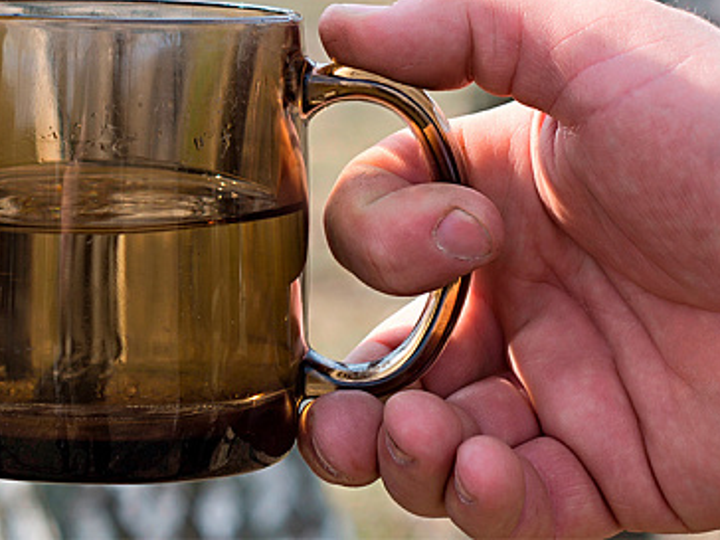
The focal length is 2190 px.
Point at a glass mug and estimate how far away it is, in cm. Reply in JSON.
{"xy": [115, 240], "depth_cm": 39.7}
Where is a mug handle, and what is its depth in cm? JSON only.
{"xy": [446, 169], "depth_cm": 46.0}
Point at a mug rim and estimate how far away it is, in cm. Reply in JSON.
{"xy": [105, 10], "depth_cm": 44.5}
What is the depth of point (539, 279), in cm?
52.5
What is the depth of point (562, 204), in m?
0.510
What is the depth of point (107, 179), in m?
0.401
